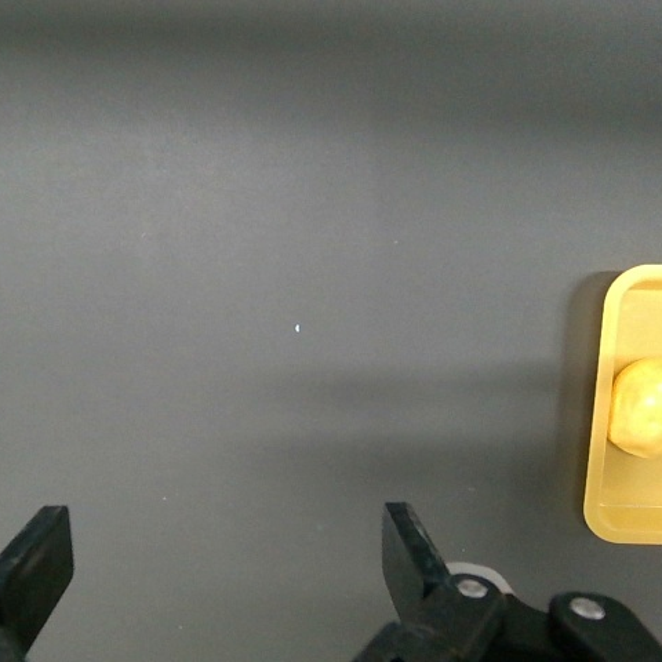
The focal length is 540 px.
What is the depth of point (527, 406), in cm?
51.7
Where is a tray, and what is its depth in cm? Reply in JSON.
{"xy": [603, 517], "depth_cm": 50.7}
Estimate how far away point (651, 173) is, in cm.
48.1
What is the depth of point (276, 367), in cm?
52.0
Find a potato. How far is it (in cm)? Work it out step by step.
Pixel: (653, 408)
Opposite edges: (645, 456), (660, 357)
Apparent span = √((660 − 645)² + (456 − 357)²) = 100 px
Actual span ≈ 9.0 cm
Distance = focal length × actual span / apparent span = 540 × 9.0 / 100 = 48.6 cm
